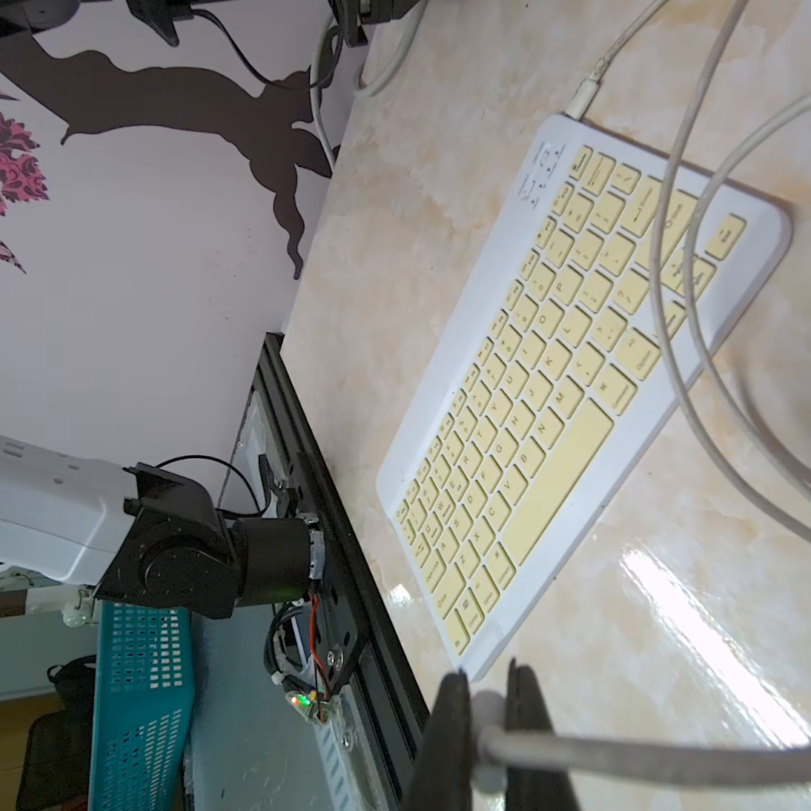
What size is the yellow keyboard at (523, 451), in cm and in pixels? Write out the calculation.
True span ≈ 24.7 cm
Endpoints: (440, 628), (661, 158)
Span in pixels = √((661 - 440)² + (628 - 158)²) = 519 px
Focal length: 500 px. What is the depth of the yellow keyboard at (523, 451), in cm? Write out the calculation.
Depth = focal length · true span / span in pixels = 500 · 24.7 / 519 = 23.8 cm
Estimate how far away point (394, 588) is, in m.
0.336
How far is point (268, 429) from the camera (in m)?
0.588
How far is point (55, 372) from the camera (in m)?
0.548
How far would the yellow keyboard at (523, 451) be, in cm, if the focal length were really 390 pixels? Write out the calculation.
Depth = focal length · true span / span in pixels = 390 · 24.7 / 519 = 18.6 cm
